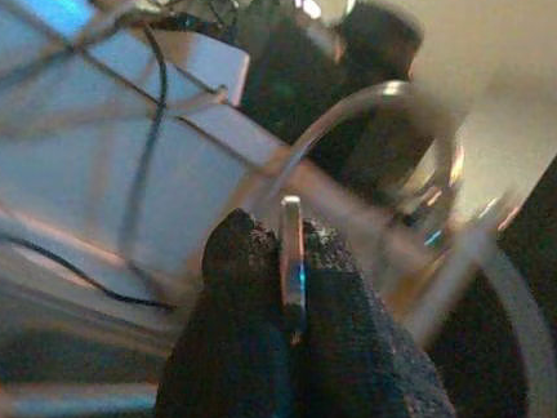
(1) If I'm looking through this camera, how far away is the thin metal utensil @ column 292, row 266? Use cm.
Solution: about 7.5 centimeters
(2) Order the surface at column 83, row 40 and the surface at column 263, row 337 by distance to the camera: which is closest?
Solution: the surface at column 263, row 337
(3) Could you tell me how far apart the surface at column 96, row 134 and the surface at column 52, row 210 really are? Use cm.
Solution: about 8.6 centimeters
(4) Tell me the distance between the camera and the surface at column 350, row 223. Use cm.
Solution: about 64.8 centimeters
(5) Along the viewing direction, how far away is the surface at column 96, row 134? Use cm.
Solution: about 48.4 centimeters
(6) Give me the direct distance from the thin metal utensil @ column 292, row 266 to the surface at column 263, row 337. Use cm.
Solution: about 1.3 centimeters
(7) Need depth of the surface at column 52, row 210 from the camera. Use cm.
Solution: about 48.7 centimeters
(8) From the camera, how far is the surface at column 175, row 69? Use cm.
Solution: about 47.4 centimeters
